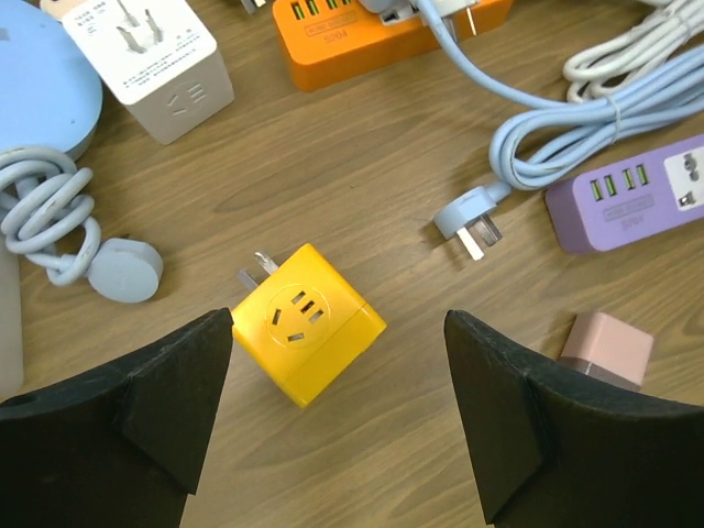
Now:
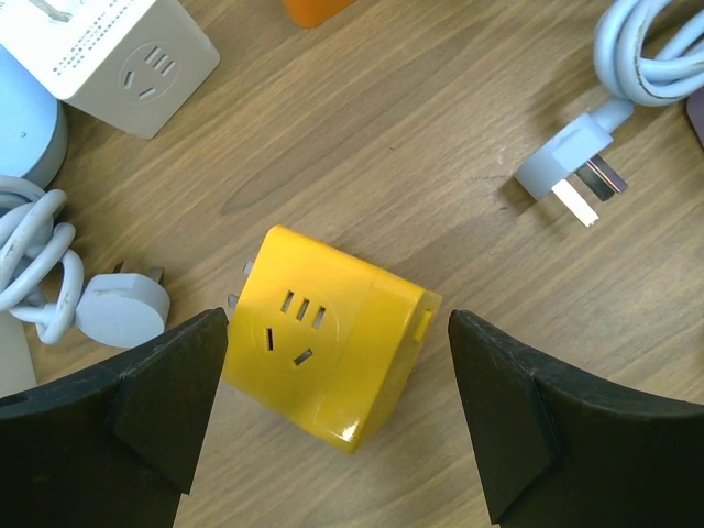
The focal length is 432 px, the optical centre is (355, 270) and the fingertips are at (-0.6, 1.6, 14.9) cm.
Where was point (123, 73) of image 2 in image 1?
[170, 95]
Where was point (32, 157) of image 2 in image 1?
[75, 140]
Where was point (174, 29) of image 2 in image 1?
[213, 73]
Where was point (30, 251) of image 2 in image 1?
[60, 211]
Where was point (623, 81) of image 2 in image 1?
[504, 171]
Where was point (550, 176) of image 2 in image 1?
[455, 222]
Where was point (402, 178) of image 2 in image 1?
[356, 209]
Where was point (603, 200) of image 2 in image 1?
[489, 246]
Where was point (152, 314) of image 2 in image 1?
[153, 275]
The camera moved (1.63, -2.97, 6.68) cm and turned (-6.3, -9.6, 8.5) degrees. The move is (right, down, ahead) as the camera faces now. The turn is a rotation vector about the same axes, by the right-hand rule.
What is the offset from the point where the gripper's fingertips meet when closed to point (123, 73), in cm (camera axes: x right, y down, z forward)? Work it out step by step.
Same point in image 1: (170, 95)
Lens distortion: small
Without the rotation = (170, 95) rotated by (6.3, 9.6, -8.5) degrees = (218, 74)
Parallax in x = 218 - 123 = 95 px
Pixels from centre = 218 - 355 = -137 px
Depth = (focal length × move right - pixels from centre × move ahead) / parallax = (432 × 1.63 - (-137) × 6.68) / 95 = (704.16 - (-915.16)) / 95 = 1619.32 / 95 = 17.0 cm
Right of the camera ≈ -9.2 cm
Down from the camera ≈ -7.9 cm
From the fingertips = (right, down, depth) - fingertips = (-9.2, -7.9, 17.0) - (-0.6, 1.6, 14.9) = (-8.6, -9.5, 2.1) cm
Is that point where the fingertips would close? no
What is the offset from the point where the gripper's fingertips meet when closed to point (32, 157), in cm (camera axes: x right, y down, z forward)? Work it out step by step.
Same point in image 1: (75, 140)
Lens distortion: small
Without the rotation = (75, 140) rotated by (6.3, 9.6, -8.5) degrees = (143, 137)
Parallax in x = 143 - 32 = 111 px
Pixels from centre = 143 - 355 = -212 px
Depth = (focal length × move right - pixels from centre × move ahead) / parallax = (432 × 1.63 - (-212) × 6.68) / 111 = (704.16 - (-1416.16)) / 111 = 2120.32 / 111 = 19.1 cm
Right of the camera ≈ -14.5 cm
Down from the camera ≈ -5.0 cm
From the fingertips = (right, down, depth) - fingertips = (-14.5, -5.0, 19.1) - (-0.6, 1.6, 14.9) = (-13.9, -6.6, 4.2) cm
Is that point where the fingertips would close? no
